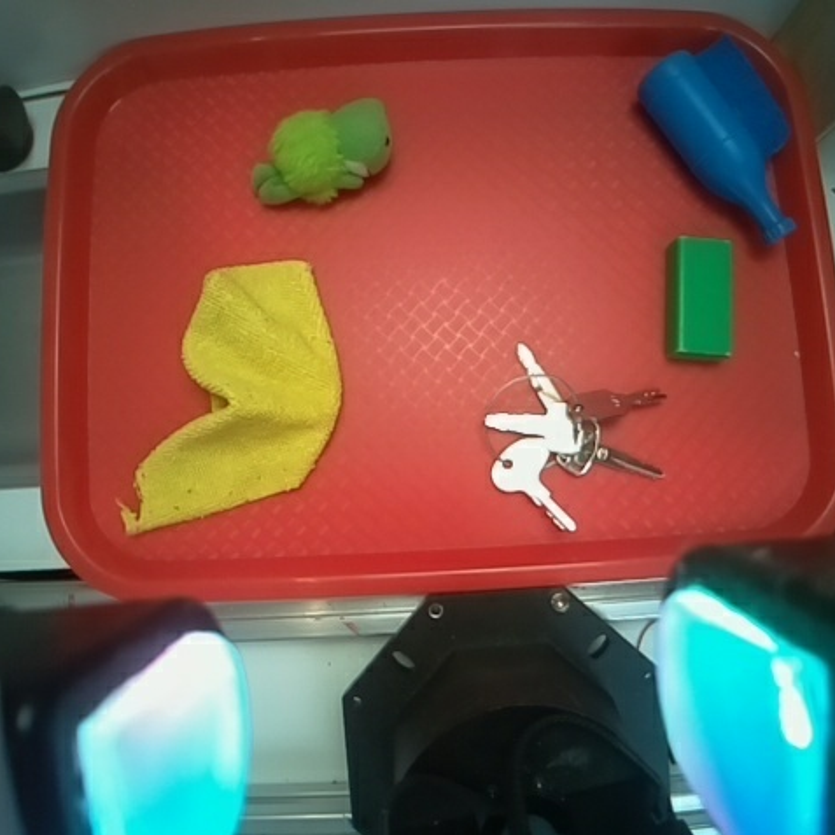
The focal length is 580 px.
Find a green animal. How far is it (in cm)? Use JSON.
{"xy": [324, 151], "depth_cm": 27.8}
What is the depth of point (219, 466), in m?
0.282
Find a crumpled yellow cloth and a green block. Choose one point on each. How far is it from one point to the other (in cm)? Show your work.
Crumpled yellow cloth: at (247, 396), depth ≈ 26.9 cm
Green block: at (699, 298), depth ≈ 29.2 cm
Difference in the image plane ≈ 22.8 cm
Depth difference = 29.2 - 26.9 = 2.3 cm
Total distance = √(difference in the image plane² + depth difference²) = √(22.8² + 2.3²) = 22.9 cm
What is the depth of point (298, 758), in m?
0.278
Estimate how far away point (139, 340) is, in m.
0.295
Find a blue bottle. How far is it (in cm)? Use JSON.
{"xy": [722, 121], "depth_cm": 28.7}
